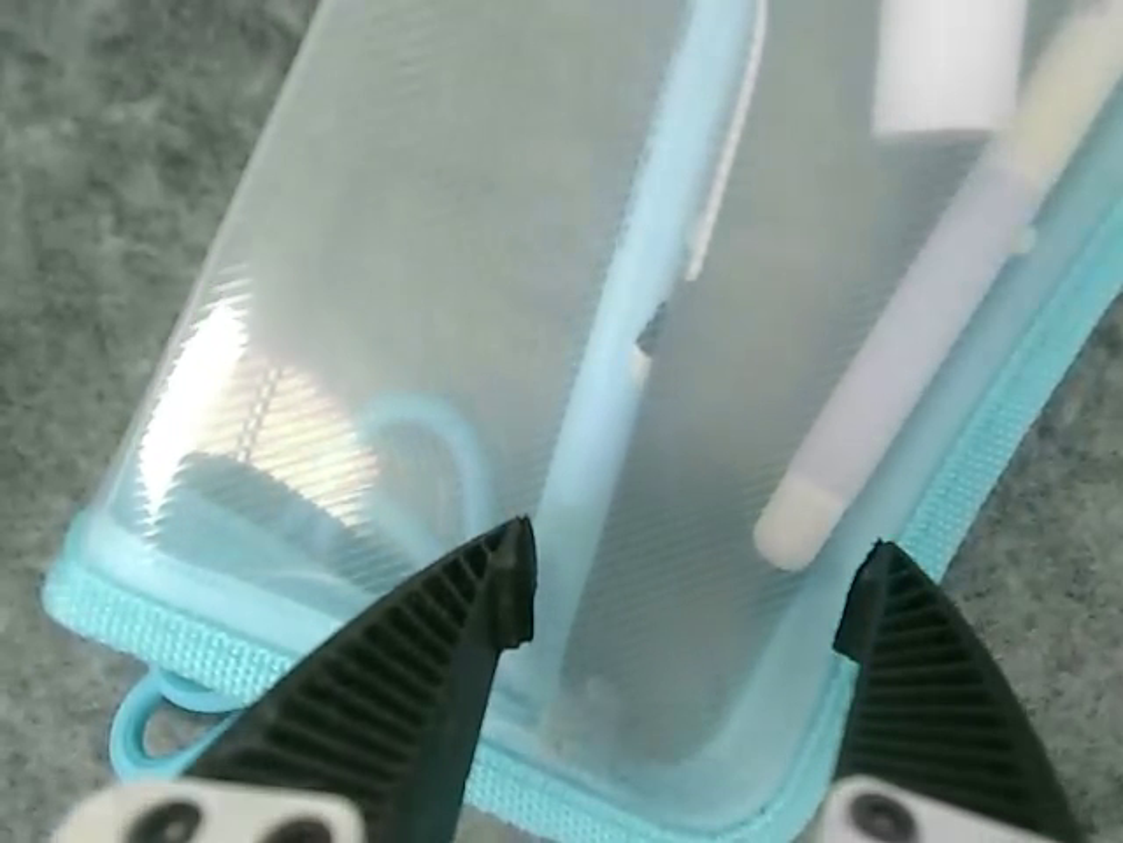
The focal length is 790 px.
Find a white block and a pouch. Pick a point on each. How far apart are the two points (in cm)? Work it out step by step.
White block: at (950, 62), depth: about 13.0 cm
Pouch: at (404, 299), depth: about 13.3 cm
Offset across the image: about 9.8 cm
Depth offset = 13.3 - 13.0 = 0.3 cm
Total distance = sqrt(offset across the image^2 + depth offset^2) = sqrt(9.8^2 + 0.3^2) = 9.8 cm
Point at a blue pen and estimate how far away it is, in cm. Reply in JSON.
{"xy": [613, 385], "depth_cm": 13.8}
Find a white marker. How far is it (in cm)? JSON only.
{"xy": [911, 352], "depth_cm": 14.0}
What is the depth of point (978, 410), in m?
0.143
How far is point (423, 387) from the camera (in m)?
0.136
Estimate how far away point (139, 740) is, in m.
0.148
